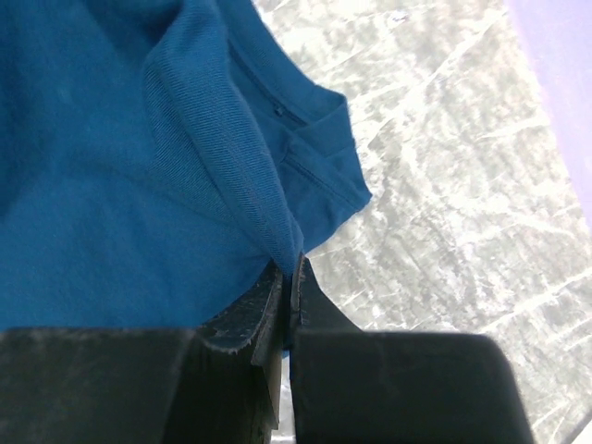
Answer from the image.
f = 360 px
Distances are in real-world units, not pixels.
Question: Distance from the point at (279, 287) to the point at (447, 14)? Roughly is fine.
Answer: 24 centimeters.

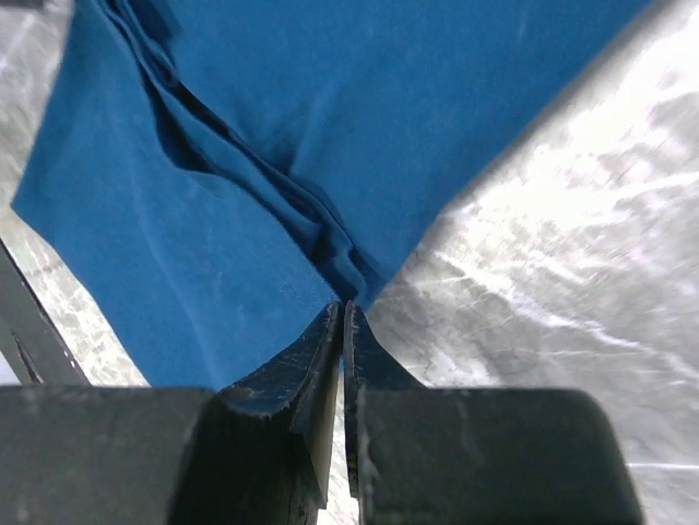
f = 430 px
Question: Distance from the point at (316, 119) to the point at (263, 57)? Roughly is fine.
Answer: 4 centimeters.

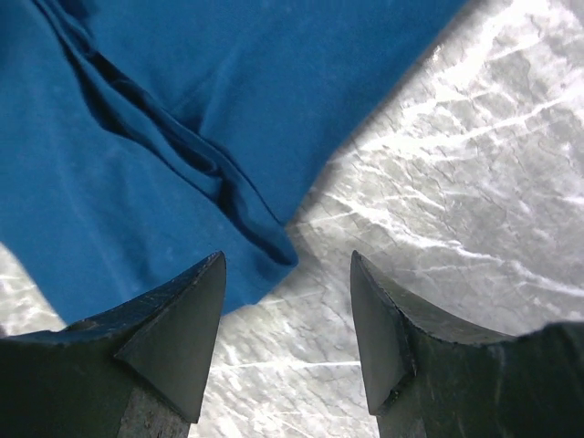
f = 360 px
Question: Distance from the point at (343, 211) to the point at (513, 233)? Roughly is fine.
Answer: 7 centimeters.

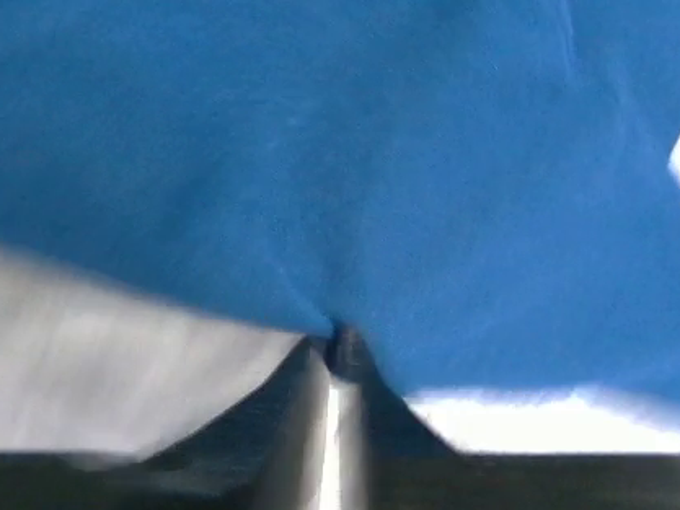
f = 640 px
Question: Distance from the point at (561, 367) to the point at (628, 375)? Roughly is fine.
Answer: 4 centimeters.

